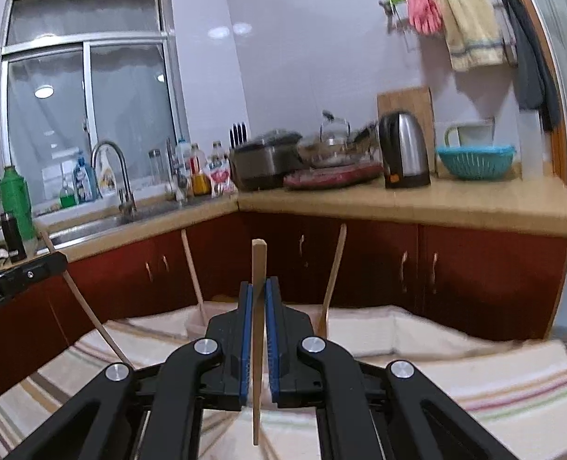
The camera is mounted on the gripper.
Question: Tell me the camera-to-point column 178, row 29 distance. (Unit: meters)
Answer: 1.36 meters

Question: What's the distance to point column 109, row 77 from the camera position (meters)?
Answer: 1.31 meters

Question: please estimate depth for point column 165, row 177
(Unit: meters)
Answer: 1.47 meters

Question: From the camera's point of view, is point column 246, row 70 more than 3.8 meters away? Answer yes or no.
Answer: no

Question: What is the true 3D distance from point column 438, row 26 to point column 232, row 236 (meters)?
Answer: 1.15 meters

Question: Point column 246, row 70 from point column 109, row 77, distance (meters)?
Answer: 0.88 meters

